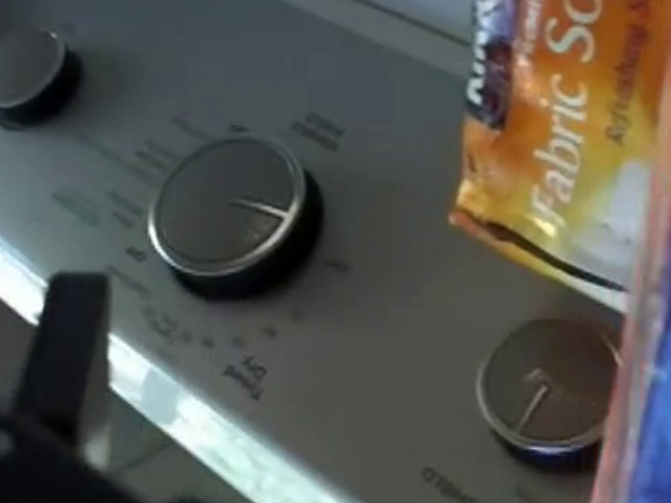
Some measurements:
From where the camera stands, is the point at (328, 391) or the point at (569, 136) closer? -> The point at (569, 136) is closer.
Quick one: depth of the point at (448, 163), in cm? -> I'd say 49.8cm.
What distance is the point at (448, 137) from the camera at, in cm? -> I'd say 50.6cm.
Range to the point at (70, 122), in cm? -> I'd say 56.6cm.
I want to know how far the point at (340, 58) is from the camera. Measure in cm. -> I'd estimate 54.5cm.
Depth estimate for the point at (361, 91), please. Measure in cm. -> 53.2cm.
What's the distance between the point at (448, 163) and the point at (328, 391), in cm? -> 10.3cm or so.
